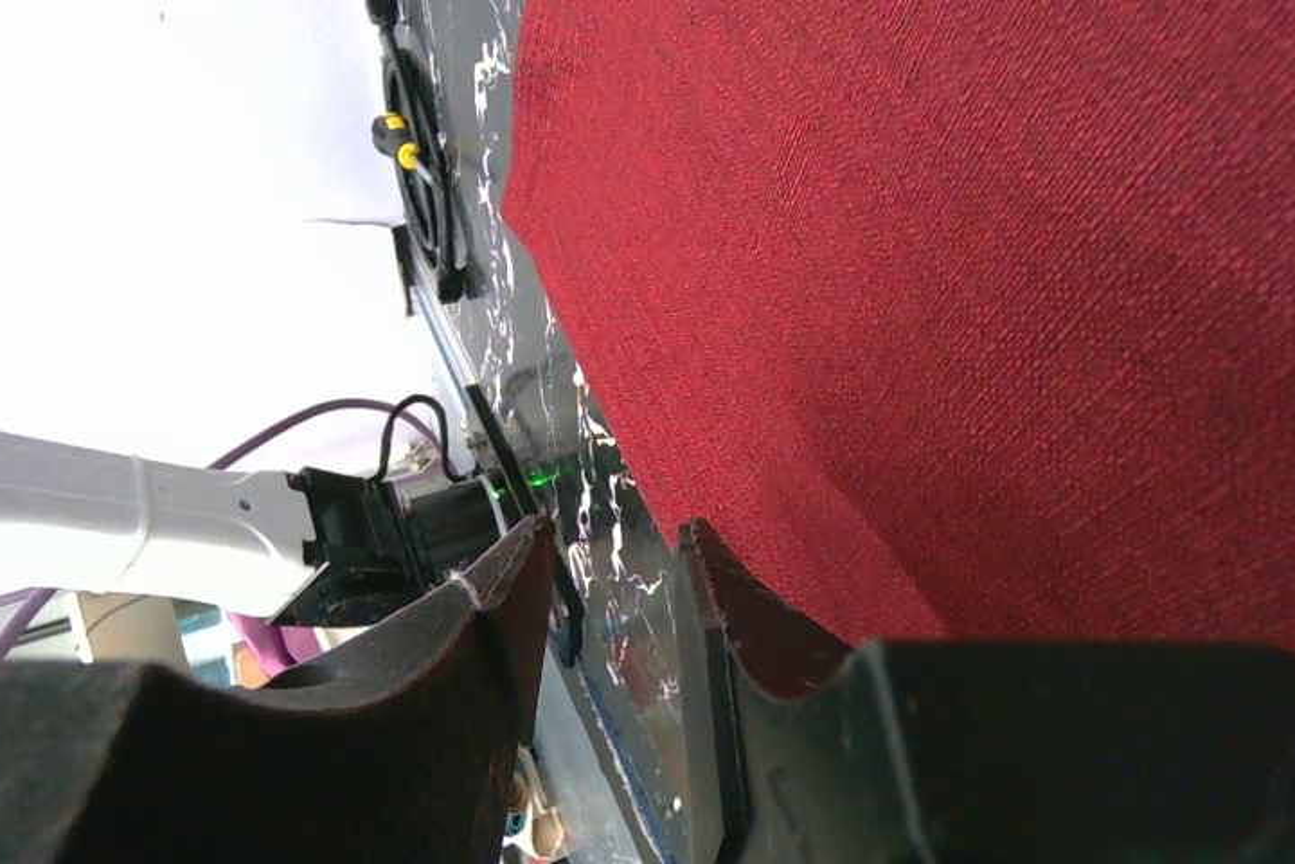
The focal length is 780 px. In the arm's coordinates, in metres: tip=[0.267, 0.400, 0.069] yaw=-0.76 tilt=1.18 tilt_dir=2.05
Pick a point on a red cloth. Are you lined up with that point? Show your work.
Red cloth: at (968, 247)
Where the gripper would land, going straight down: (802, 476)
Offset right in the picture ~ 0.031 m
Offset up in the picture ~ 0.059 m
Picture right, in the arm's axes = (cos(yaw), sin(yaw)) = (cos(-0.76), sin(-0.76)) = (0.725, -0.689)
Picture up, in the arm's axes = (-sin(yaw), cos(yaw)) = (0.689, 0.725)
Move = offset right * picture right + offset up * picture up = 0.031 * (0.725, -0.689) + 0.059 * (0.689, 0.725) = (0.063, 0.021) m
New position = tip + move = (0.267, 0.400) + (0.063, 0.021) = (0.330, 0.421) m
Length of the move = sqrt(0.063**2 + 0.021**2) = 0.066 m
Lined up (within 0.02 m)? 0.066 >= 0.02, so no
